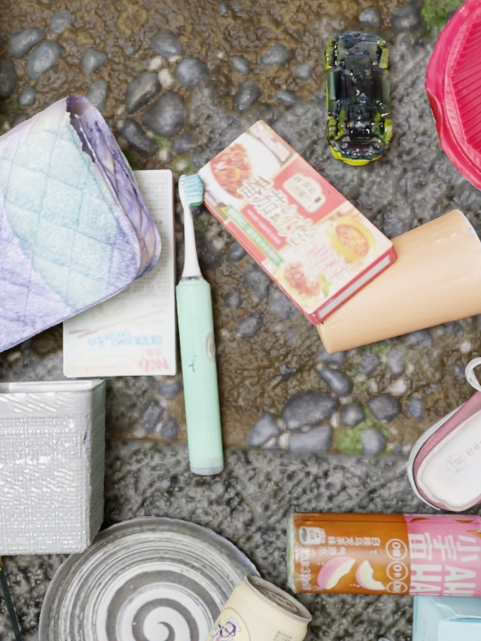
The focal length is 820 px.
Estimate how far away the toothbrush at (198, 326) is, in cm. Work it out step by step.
Opposite edges: (185, 176), (208, 476)
Physical size parallel to the image plane ≈ 22.4 cm
Apparent size = √((208 − 185)² + (476 − 176)²) = 301 px
Distance = focal length × physical size / apparent size = 820 × 22.4 / 301 = 61.0 cm
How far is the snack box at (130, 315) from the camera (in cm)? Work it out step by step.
Opposite edges: (136, 170), (136, 375)
Physical size parallel to the image plane ≈ 15.7 cm
Apparent size = 375 − 170 = 205 px
Distance = focal length × physical size / apparent size = 820 × 15.7 / 205 = 62.8 cm
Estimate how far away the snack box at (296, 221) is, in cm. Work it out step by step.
Opposite edges: (227, 145), (358, 289)
Physical size parallel to the image plane ≈ 14.1 cm
Apparent size = √((358 − 227)² + (289 − 145)²) = 195 px
Distance = focal length × physical size / apparent size = 820 × 14.1 / 195 = 59.3 cm
